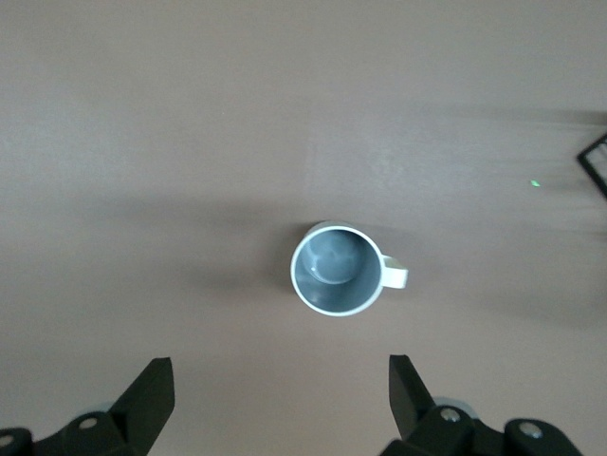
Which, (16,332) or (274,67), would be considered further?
(16,332)

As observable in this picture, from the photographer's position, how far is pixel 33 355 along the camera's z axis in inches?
17.57

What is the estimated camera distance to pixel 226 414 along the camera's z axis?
445mm

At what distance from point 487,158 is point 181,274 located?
1.198 feet

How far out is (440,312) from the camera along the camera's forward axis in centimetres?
41.9

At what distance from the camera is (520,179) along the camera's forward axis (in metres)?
0.40

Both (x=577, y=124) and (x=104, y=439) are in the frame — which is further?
(x=577, y=124)

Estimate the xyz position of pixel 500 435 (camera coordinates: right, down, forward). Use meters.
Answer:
(0.054, 0.058, 0.102)

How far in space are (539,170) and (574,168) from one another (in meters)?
0.04

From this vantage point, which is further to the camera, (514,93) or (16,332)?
(16,332)

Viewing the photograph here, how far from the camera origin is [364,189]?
1.328 feet

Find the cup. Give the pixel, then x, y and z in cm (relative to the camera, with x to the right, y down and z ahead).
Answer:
(338, 271), at (3.6, 4.7, 41.7)

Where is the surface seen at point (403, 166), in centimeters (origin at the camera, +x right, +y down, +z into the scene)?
(10.6, -6.8, 40.0)

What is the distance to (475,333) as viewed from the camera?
0.42 metres

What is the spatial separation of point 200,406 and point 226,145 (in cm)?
31.3

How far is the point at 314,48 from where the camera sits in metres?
0.39

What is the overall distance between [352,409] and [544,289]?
262mm

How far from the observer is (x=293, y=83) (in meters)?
0.39
